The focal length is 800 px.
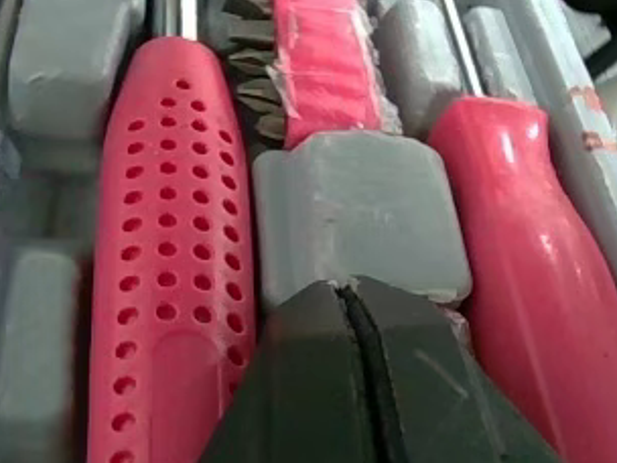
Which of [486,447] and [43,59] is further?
[43,59]

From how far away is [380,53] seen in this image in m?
0.148

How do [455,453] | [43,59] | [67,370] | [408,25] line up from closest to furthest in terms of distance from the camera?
[455,453], [67,370], [43,59], [408,25]

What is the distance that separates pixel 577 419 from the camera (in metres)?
0.102

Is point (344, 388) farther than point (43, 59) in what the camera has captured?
No

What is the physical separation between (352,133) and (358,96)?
0.011 metres

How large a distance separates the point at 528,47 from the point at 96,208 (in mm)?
87

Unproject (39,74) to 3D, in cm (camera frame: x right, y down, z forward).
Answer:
(-4.1, -2.4, 11.9)

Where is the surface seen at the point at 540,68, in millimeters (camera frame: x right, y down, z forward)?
(42, -30, 148)

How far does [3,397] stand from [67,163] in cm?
3.9

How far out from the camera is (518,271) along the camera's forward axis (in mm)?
114

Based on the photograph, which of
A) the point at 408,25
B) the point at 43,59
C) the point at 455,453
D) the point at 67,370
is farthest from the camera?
the point at 408,25

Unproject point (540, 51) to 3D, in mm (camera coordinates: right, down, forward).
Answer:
(43, -33, 150)

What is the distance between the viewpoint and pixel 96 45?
0.410 ft

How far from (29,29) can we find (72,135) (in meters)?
0.019

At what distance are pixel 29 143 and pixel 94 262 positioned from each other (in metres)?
0.025

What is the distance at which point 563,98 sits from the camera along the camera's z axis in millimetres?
141

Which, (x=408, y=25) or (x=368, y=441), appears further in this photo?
(x=408, y=25)

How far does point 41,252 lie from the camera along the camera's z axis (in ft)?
0.352

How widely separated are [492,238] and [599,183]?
0.023 metres

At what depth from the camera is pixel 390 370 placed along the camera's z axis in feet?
0.242

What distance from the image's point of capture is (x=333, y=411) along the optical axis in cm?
6.8

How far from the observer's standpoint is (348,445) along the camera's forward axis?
0.064 m
